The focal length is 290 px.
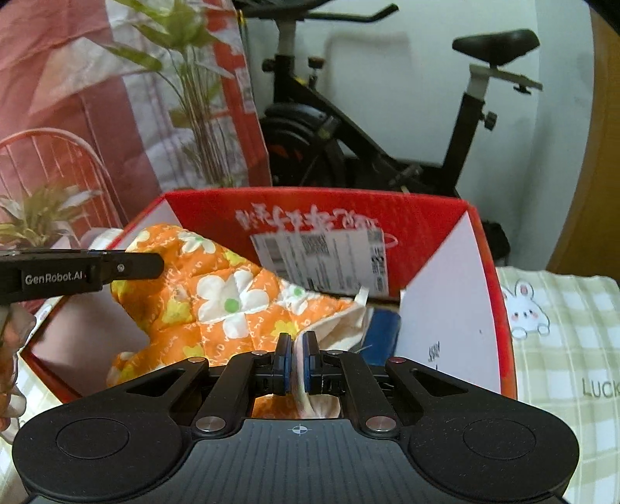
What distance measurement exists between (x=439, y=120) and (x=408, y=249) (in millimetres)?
908

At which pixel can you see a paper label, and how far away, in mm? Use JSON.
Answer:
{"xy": [322, 260], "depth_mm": 276}

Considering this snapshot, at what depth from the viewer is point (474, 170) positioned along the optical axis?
89.9cm

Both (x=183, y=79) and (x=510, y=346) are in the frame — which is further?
(x=183, y=79)

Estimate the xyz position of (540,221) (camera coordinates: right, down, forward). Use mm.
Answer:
(718, -146, 615)

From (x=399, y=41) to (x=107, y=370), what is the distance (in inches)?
45.71

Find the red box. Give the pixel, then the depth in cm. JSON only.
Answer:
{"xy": [426, 217], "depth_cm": 21.3}

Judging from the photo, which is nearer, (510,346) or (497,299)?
(510,346)

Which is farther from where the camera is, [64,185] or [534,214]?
[534,214]

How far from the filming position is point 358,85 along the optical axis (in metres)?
0.922

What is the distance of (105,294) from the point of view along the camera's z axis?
0.221m

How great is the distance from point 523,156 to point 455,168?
1.288 feet

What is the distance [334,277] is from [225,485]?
25.1 cm

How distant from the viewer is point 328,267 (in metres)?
0.279

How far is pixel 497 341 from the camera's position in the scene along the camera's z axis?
0.113m

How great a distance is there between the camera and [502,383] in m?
0.097

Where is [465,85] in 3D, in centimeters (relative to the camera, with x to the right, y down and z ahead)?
(57.8, -63.3, 71.2)

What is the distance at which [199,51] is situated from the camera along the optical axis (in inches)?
22.08

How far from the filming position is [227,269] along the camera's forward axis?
203mm
